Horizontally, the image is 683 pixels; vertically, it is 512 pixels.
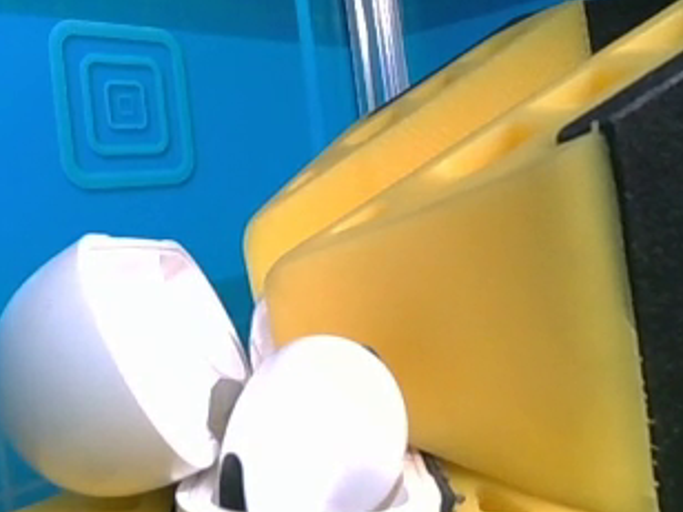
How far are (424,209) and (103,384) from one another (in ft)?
0.10

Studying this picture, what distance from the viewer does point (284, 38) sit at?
2.373 feet

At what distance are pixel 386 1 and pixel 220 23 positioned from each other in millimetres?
181

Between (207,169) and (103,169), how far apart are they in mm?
95

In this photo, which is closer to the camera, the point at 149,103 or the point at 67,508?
the point at 67,508

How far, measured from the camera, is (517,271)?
0.07 meters

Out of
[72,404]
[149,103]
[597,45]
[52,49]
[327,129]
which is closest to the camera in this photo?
[72,404]

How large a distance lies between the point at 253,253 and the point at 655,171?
6.1 centimetres

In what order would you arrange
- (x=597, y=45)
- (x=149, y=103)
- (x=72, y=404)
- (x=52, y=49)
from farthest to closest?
(x=149, y=103) → (x=52, y=49) → (x=597, y=45) → (x=72, y=404)

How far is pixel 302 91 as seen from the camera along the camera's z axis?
0.74m

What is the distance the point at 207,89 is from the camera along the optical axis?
65.2 centimetres

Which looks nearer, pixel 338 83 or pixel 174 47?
pixel 174 47

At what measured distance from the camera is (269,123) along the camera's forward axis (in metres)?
0.70

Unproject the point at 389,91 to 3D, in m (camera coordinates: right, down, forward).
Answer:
(0.042, -0.149, 0.775)

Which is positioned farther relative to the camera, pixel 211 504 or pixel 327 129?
pixel 327 129

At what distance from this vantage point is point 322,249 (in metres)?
0.09

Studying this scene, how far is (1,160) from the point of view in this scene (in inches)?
20.33

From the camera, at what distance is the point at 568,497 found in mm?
79

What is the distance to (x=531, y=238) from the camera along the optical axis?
0.07 m

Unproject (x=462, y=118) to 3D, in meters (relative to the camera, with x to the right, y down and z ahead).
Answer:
(0.017, -0.020, 0.122)

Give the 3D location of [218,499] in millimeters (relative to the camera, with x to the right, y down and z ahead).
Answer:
(-9, 18, 67)

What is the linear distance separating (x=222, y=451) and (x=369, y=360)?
0.01 metres

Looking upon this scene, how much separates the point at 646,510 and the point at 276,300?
3.9 cm
